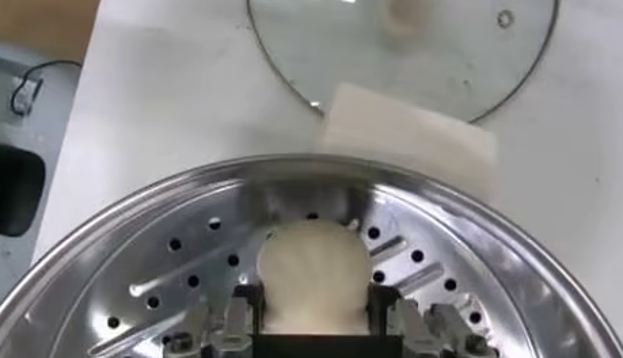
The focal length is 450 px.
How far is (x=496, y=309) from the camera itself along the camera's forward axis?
9.38 inches

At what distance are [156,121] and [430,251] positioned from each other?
26.0 centimetres

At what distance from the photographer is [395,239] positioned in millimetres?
260

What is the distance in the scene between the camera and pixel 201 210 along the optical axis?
0.25m

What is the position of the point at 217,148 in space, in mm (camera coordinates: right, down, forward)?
(-83, -27, 389)

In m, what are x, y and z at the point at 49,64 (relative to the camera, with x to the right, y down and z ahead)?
(-0.543, -0.237, 0.896)

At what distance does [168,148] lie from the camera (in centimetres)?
38.8

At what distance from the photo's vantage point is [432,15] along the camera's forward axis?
0.40m

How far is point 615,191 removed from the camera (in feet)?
1.34

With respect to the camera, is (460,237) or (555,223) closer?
(460,237)

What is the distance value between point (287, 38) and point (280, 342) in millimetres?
301

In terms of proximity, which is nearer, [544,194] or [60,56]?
[544,194]

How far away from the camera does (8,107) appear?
3.001ft

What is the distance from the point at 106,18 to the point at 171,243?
249 millimetres

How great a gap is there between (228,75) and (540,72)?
0.28 meters

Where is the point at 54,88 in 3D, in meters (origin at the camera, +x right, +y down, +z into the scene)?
(-0.522, -0.183, 0.880)

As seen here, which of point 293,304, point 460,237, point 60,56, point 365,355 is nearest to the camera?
point 365,355

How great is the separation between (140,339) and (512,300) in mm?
204

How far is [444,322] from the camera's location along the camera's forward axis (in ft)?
0.56

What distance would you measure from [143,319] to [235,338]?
12.7cm

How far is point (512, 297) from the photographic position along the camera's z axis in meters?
0.22

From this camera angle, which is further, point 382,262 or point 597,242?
point 597,242

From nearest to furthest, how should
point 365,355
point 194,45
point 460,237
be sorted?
point 365,355 → point 460,237 → point 194,45
